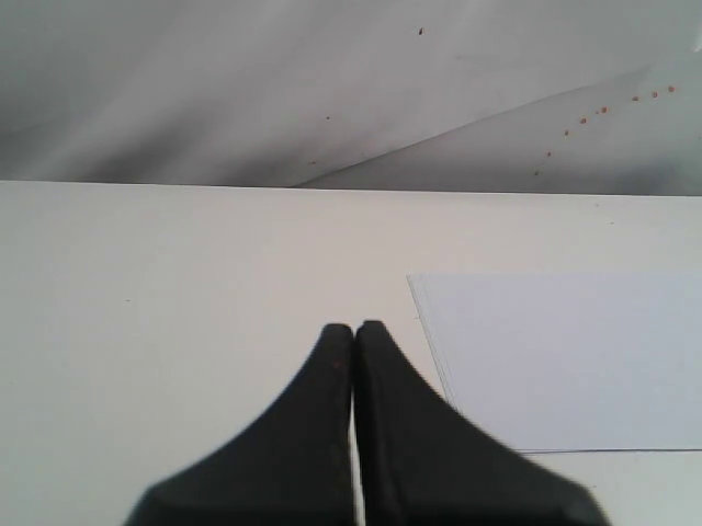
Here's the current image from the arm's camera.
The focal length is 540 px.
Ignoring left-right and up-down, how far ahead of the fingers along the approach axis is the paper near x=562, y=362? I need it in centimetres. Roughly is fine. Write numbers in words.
Twenty-eight centimetres
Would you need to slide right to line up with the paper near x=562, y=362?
Yes
